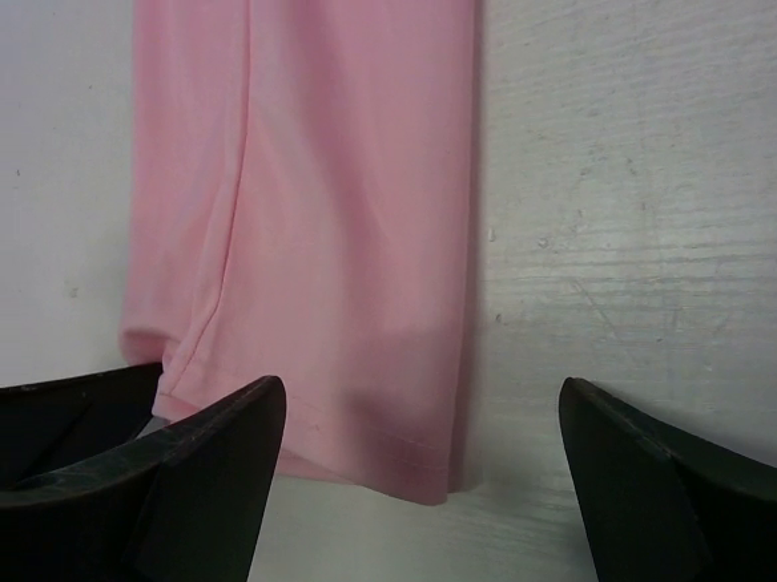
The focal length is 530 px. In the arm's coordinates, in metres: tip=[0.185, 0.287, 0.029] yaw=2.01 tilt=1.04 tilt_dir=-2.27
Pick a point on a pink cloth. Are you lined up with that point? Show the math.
Pink cloth: at (302, 153)
Going straight down, the gripper lands at: (451, 378)
Gap right in the picture: about -0.073 m
Gap up in the picture: about 0.089 m
Picture right, in the arm's axes = (cos(yaw), sin(yaw)) = (cos(2.01), sin(2.01)) = (-0.425, 0.905)
Picture up, in the arm's axes = (-sin(yaw), cos(yaw)) = (-0.905, -0.425)
Move = gap right * picture right + gap up * picture up = -0.073 * (-0.425, 0.905) + 0.089 * (-0.905, -0.425) = (-0.050, -0.104) m
Goal = tip + move = (0.185, 0.287) + (-0.050, -0.104) = (0.135, 0.183) m
Distance to move = sqrt((-0.050)^2 + (-0.104)^2) = 0.115 m
Lined up (within 0.02 m)? 0.115 >= 0.02, so no
